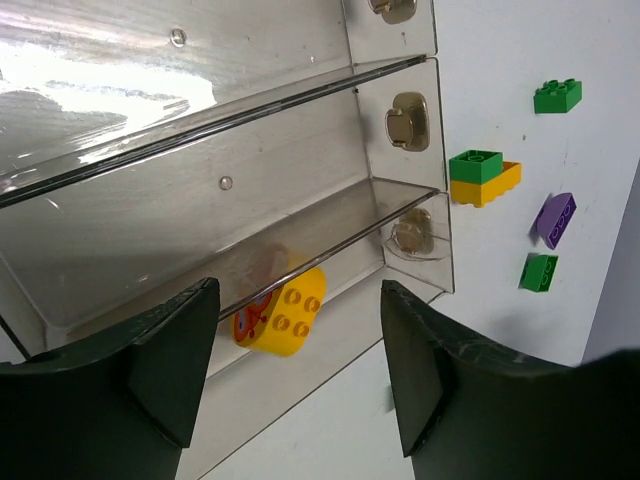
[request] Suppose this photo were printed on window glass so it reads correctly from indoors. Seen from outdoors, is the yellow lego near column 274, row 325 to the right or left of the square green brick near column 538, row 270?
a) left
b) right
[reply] b
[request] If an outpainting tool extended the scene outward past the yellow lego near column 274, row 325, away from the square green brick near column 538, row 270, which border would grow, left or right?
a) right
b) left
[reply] b
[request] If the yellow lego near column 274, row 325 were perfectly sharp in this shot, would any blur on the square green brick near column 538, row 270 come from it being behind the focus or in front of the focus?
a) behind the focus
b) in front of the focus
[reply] a
